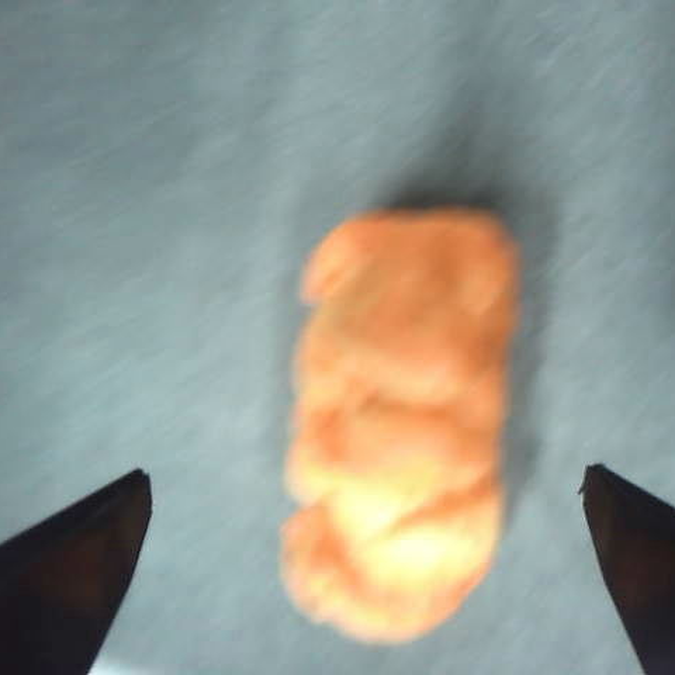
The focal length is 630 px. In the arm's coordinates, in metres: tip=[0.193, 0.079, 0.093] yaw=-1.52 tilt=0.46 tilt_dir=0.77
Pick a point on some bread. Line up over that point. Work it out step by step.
Bread: at (398, 423)
Spot straight below the gripper: (420, 446)
Error right in the picture ≈ -0.006 m
Error up in the picture ≈ 0.005 m
Picture right, in the arm's axes = (cos(yaw), sin(yaw)) = (cos(-1.52), sin(-1.52)) = (0.051, -0.999)
Picture up, in the arm's axes = (-sin(yaw), cos(yaw)) = (0.999, 0.051)
Move = error right · picture right + error up · picture up = -0.006 · (0.051, -0.999) + 0.005 · (0.999, 0.051) = (0.005, 0.006) m
Goal = tip + move = (0.193, 0.079) + (0.005, 0.006) = (0.198, 0.085) m
Distance to move = √(0.005² + 0.006²) = 0.008 m
Already lined up (within 0.02 m)? 0.008 < 0.02, so yes
